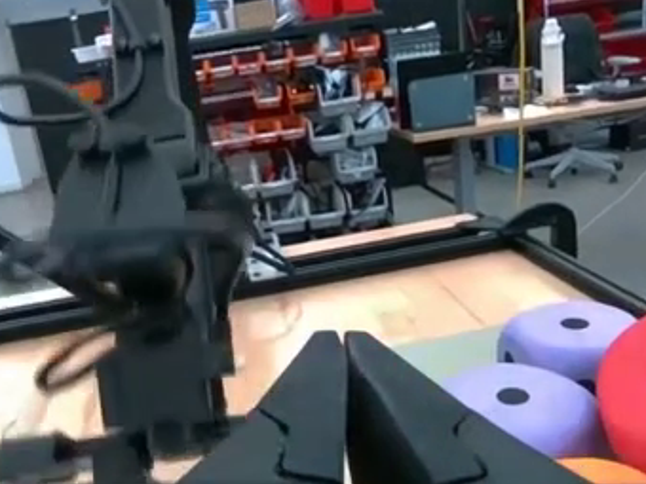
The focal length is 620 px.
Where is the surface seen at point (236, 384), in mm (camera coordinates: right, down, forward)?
(-79, 129, 550)

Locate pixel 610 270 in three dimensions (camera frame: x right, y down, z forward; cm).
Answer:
(124.4, 12.5, 276.2)

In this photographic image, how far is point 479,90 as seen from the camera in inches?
100.54

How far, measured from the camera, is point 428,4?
4.488 metres

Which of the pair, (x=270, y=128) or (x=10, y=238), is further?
(x=270, y=128)

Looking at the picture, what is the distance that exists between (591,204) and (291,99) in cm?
208.9

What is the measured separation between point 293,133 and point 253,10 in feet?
1.503

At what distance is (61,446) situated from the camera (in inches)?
12.07

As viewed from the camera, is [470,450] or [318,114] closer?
[470,450]

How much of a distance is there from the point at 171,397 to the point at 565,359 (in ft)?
0.772

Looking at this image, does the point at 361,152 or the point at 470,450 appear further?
the point at 361,152

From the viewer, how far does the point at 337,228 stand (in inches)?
93.84

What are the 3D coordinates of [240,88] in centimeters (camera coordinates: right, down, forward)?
(-30.7, -56.5, 225.9)

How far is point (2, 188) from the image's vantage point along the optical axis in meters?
4.791

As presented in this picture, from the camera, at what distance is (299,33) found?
2.187 m

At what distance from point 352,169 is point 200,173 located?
200.8cm

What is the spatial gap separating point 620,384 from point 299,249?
572mm

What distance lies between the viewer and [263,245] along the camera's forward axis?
2.610 ft

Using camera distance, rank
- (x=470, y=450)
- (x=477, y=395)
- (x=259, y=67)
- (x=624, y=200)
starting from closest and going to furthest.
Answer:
1. (x=470, y=450)
2. (x=477, y=395)
3. (x=259, y=67)
4. (x=624, y=200)

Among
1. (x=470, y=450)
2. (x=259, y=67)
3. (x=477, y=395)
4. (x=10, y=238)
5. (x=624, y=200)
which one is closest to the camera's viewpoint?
(x=470, y=450)

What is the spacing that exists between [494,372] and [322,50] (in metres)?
1.988

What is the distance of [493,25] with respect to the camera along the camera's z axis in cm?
445.3

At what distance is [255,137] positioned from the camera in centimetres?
228.4
